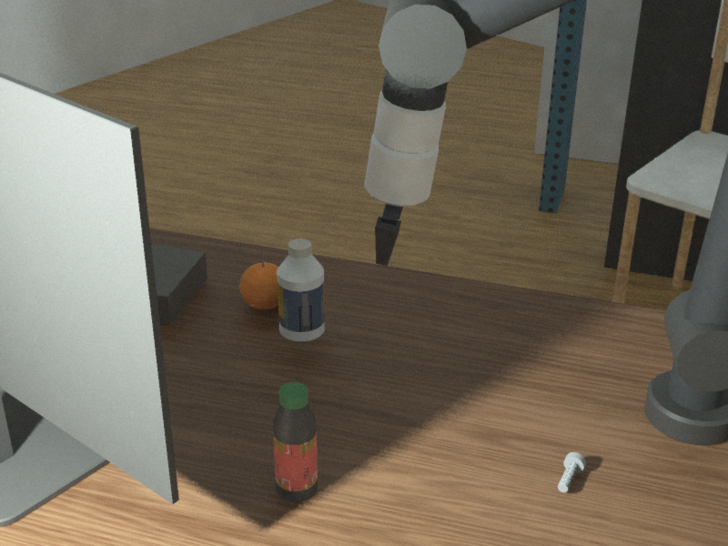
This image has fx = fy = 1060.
Along the camera's viewing axis, the bottle near x=295, y=444 is 110 cm out.
Along the camera's viewing axis, the bolt near x=572, y=468 is 117 cm out.
Of the spot at x=318, y=293 and the spot at x=23, y=389, the one in front from the camera's view is the spot at x=23, y=389.
distance from the bolt near x=572, y=468 to the bottle near x=295, y=444 is roughly 31 cm
The spot at x=723, y=209 lies at roughly 111 cm from the camera.
The straight-line distance between the spot at x=315, y=278 and the spot at x=23, y=389 is 41 cm.
Along the camera's viewing axis, the spot at x=56, y=327 is 100 cm out.
